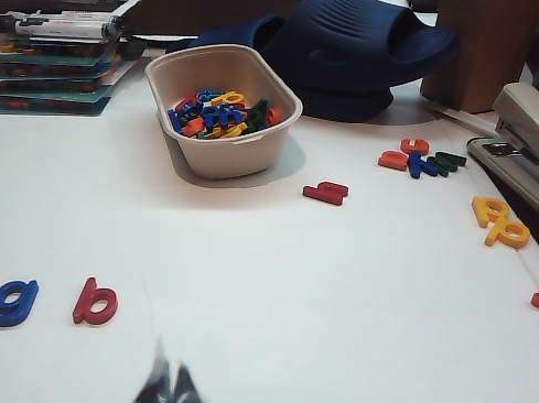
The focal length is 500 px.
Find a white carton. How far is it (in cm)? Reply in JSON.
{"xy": [230, 67], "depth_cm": 53.3}
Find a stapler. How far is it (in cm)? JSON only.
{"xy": [525, 153], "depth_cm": 41.4}
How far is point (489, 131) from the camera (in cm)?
47.6
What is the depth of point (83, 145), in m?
0.477
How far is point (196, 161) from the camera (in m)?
0.403
